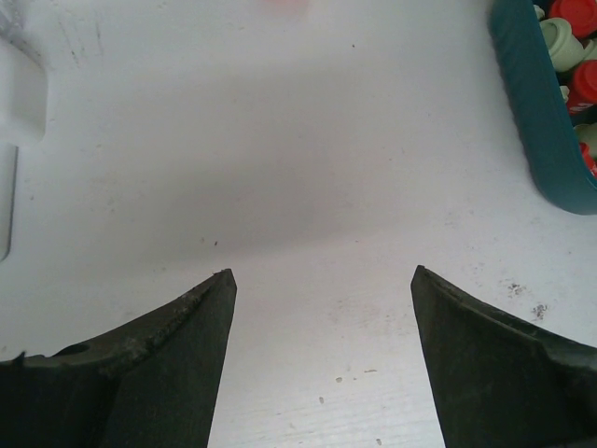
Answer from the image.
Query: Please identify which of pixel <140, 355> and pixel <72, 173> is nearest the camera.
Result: pixel <140, 355>
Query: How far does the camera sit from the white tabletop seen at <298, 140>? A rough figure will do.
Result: 0.32 m
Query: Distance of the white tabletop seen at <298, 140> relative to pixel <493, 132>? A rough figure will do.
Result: 0.17 m
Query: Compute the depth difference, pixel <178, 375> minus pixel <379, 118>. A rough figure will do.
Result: -0.24 m
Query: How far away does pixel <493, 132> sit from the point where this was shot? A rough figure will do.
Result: 0.32 m
